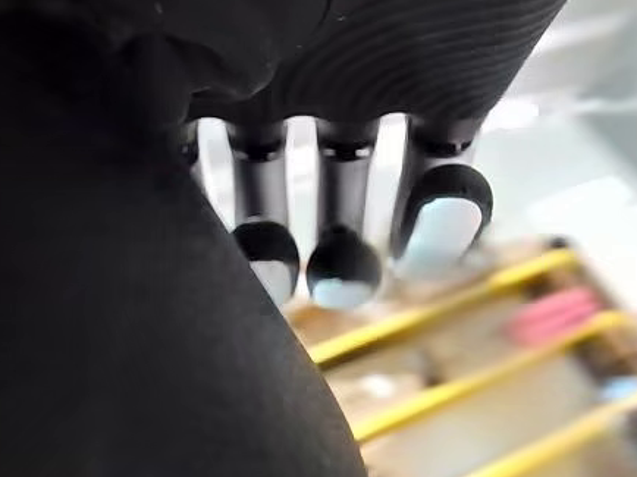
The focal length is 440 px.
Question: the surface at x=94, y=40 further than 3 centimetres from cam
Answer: Yes.

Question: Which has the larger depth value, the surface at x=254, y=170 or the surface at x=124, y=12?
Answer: The surface at x=254, y=170.

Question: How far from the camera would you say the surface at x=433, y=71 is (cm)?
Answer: Approx. 9.2 centimetres.

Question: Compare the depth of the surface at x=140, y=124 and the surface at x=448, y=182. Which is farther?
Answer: The surface at x=448, y=182.

